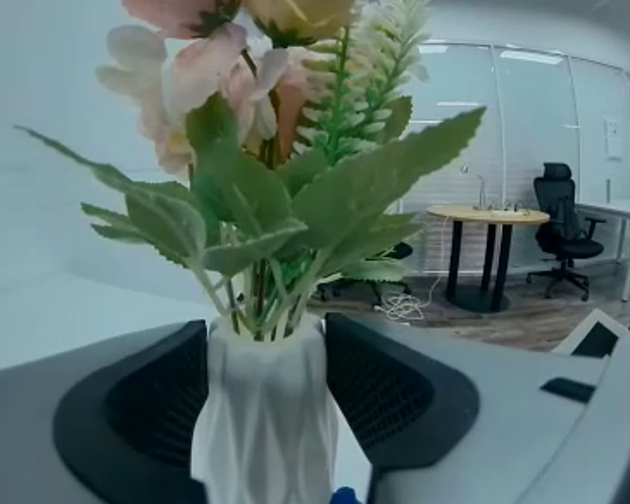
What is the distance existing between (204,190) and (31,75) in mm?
866

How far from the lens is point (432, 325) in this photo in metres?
1.906

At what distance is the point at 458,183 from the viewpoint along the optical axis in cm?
241.9

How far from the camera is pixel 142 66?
51mm

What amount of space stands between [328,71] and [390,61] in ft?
0.062

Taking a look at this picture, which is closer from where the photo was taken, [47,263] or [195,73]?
[195,73]

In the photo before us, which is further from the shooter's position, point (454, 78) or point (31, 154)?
point (454, 78)

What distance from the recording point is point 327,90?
2.57 inches

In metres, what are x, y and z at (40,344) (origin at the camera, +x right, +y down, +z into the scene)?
(-0.464, 0.198, 0.310)

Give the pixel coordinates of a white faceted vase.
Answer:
[263,449]

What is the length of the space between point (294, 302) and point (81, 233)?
35.99 inches

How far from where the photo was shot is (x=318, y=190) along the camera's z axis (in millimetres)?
65

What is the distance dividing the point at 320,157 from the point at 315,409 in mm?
95

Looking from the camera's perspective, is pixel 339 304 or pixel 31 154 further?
pixel 339 304

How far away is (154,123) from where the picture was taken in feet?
0.196

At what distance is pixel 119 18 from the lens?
54.2cm

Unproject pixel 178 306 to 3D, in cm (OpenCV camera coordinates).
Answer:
(-28.8, 12.8, 52.1)

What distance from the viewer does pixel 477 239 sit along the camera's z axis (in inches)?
94.01
